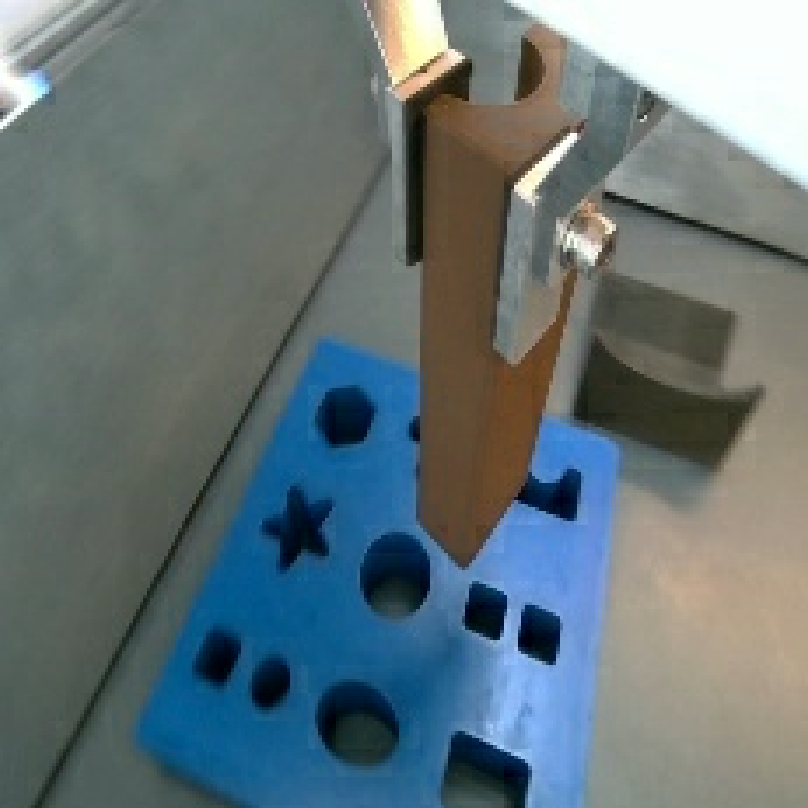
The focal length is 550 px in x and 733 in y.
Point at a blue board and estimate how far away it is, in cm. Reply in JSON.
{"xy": [323, 606], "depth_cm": 31.9}
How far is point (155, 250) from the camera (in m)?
0.378
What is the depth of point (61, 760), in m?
0.318
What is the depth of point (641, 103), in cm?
9.2
